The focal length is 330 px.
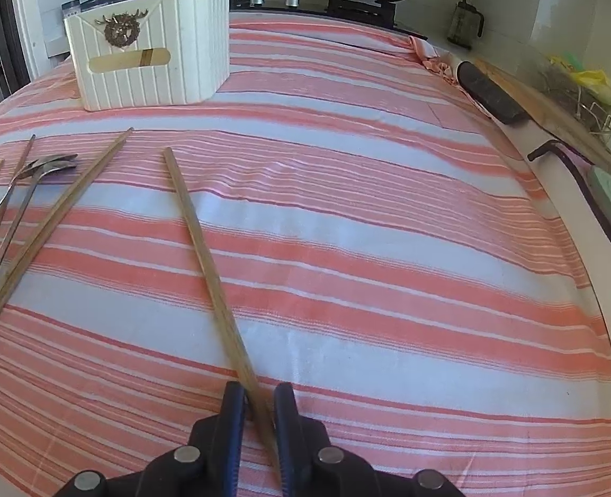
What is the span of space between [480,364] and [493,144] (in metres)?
0.291

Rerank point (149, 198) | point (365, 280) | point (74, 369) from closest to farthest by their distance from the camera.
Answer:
point (74, 369) → point (365, 280) → point (149, 198)

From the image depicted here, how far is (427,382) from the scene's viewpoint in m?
0.134

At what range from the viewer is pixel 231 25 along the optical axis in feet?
1.882

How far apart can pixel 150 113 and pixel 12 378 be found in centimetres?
27.2

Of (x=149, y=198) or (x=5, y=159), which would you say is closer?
(x=149, y=198)

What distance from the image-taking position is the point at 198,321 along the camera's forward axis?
139 millimetres

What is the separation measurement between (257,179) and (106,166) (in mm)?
123

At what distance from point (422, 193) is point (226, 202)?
0.466 feet

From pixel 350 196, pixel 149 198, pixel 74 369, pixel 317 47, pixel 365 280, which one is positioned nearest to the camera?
pixel 74 369

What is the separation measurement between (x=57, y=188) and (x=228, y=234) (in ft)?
0.498

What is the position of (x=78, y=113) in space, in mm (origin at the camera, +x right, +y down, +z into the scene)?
(-255, -176, 293)

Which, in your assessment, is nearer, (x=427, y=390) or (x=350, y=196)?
(x=427, y=390)

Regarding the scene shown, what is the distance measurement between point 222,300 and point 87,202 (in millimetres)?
128

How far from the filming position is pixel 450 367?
141 mm

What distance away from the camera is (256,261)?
0.551ft

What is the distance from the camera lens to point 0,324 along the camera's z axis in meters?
0.114

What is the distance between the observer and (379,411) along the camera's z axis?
122 millimetres

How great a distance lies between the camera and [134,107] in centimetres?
29.7

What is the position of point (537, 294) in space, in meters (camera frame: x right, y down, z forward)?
(0.163, 0.023, 0.183)

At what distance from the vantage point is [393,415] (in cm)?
12.1

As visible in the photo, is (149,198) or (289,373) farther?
(149,198)

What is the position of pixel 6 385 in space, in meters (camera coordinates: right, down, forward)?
(-0.140, 0.059, 0.094)
